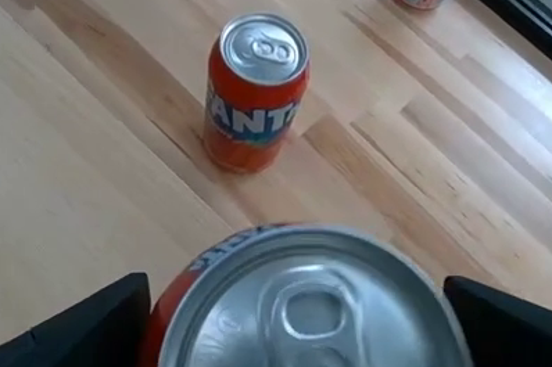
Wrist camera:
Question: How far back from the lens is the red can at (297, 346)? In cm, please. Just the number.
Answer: 7.8

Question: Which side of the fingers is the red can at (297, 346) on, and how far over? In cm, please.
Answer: left 0.5

